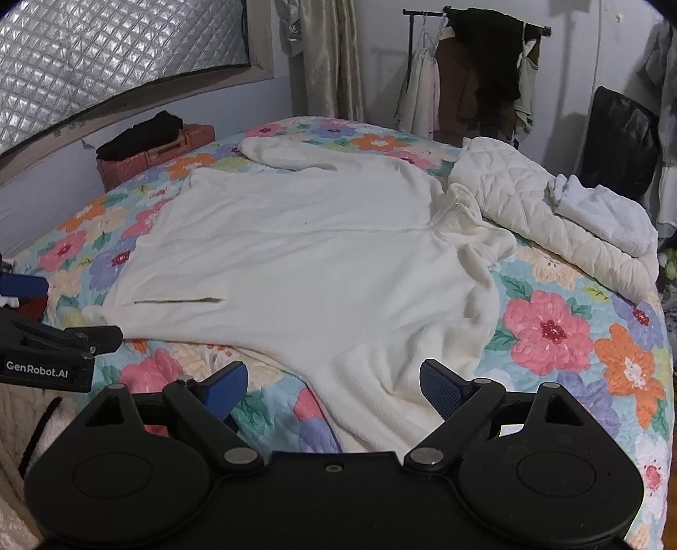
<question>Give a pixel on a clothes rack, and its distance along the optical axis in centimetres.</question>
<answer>(478, 76), 93.0 cm</answer>
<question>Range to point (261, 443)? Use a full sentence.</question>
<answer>The depth of point (261, 443) is 29.1 cm.</answer>
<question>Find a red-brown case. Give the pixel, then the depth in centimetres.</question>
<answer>(157, 157), 92.6 cm</answer>
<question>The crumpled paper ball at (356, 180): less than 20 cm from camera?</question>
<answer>I can't answer that: there isn't a crumpled paper ball in the photo.</answer>
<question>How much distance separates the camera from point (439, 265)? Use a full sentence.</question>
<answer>In camera coordinates, point (439, 265) has a depth of 49.3 cm.</answer>
